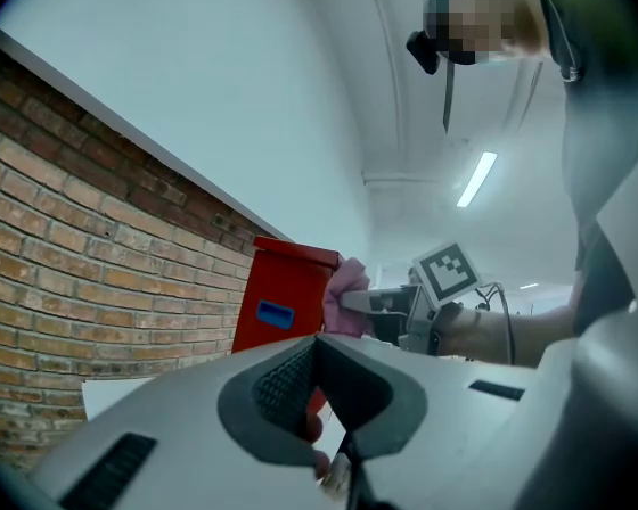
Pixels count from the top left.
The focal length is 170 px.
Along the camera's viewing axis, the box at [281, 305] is 29.7 cm out.
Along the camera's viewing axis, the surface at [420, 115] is 140.6 cm out.
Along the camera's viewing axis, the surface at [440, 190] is 237.4 cm out.
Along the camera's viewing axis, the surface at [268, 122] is 59.0 cm out.
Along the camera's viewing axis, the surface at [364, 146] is 201.0 cm out.
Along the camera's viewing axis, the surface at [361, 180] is 216.8 cm out.
